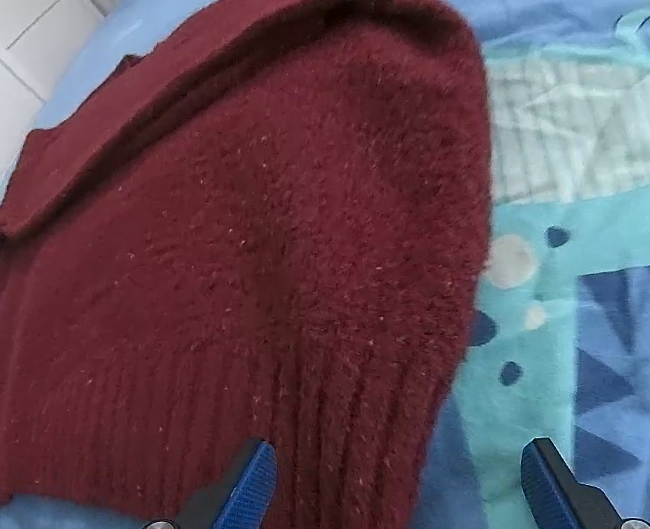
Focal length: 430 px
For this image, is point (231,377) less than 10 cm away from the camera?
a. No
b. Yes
a. No

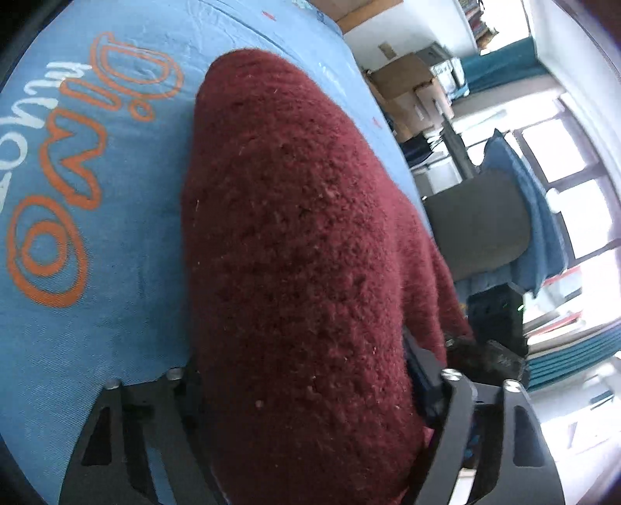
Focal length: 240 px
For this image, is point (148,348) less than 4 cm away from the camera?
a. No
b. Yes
a. No

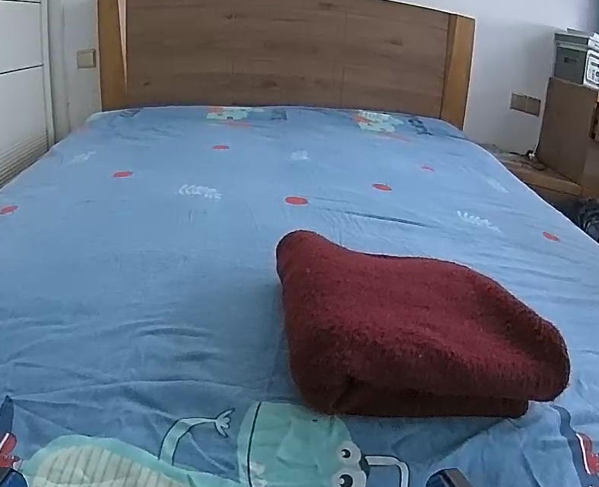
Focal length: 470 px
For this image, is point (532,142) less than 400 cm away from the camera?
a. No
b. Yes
b. Yes

